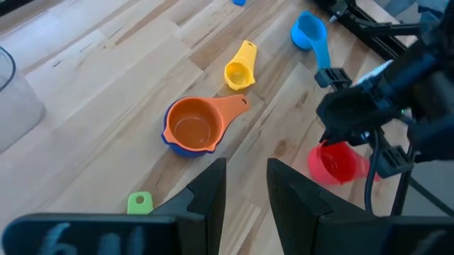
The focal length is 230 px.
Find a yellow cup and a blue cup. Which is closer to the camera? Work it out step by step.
Yellow cup: pixel (238, 71), depth ≈ 42.8 cm
Blue cup: pixel (308, 32), depth ≈ 49.0 cm
Comparison: 42.8 < 49.0
Closer: yellow cup
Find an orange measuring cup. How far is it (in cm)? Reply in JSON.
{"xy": [199, 117], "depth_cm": 37.1}
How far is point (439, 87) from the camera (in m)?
0.22
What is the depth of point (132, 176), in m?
0.33
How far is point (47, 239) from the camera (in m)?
0.04
